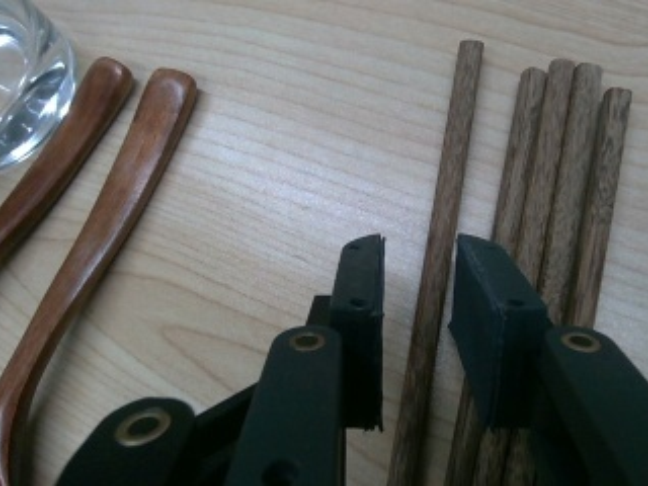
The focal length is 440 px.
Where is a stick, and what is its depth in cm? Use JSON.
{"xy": [464, 90], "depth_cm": 12.7}
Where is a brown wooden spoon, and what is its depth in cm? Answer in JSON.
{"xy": [106, 82], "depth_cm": 14.2}
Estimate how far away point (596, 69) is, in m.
0.120
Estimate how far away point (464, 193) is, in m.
0.123
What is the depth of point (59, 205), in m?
0.140
